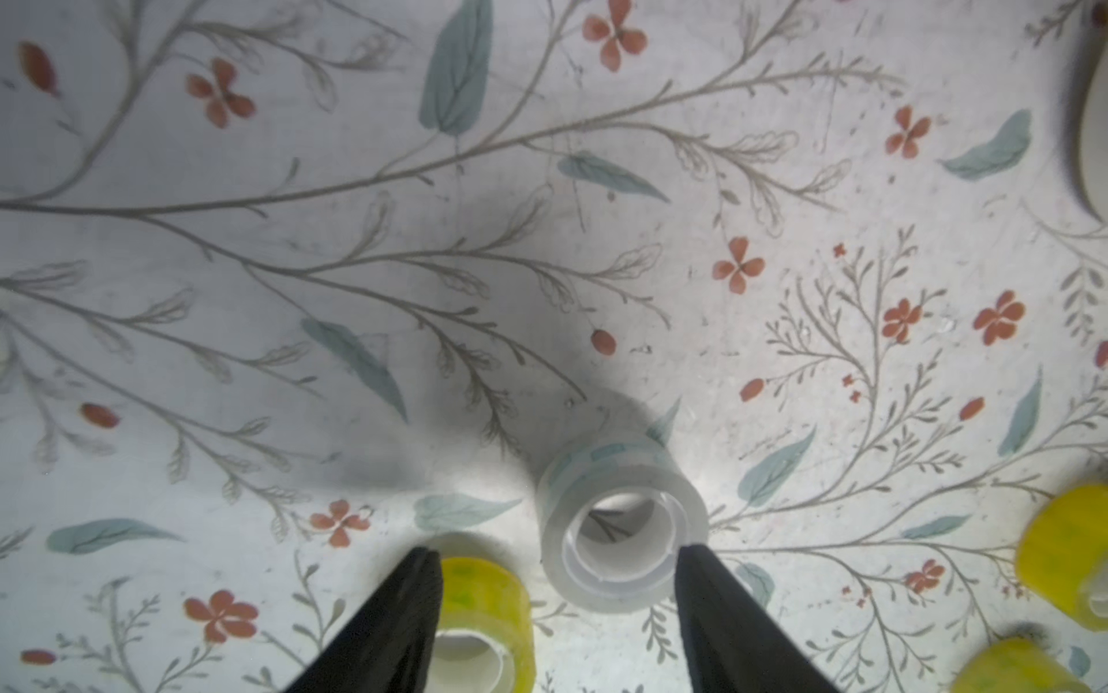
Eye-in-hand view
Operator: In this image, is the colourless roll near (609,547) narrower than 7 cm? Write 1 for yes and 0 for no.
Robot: 1
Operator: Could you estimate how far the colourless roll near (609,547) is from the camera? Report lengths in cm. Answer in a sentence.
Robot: Along the camera's viewing axis, the colourless roll near (609,547) is 12 cm out.
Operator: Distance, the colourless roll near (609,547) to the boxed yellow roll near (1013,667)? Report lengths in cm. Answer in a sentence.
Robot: The straight-line distance between the colourless roll near (609,547) and the boxed yellow roll near (1013,667) is 19 cm.
